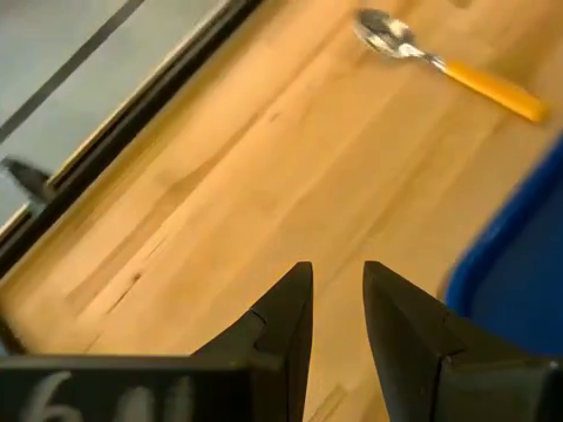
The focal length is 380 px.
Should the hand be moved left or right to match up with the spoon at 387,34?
right
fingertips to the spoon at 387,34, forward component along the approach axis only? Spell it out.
thirty centimetres
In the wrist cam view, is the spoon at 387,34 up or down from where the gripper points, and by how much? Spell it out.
up: nine centimetres
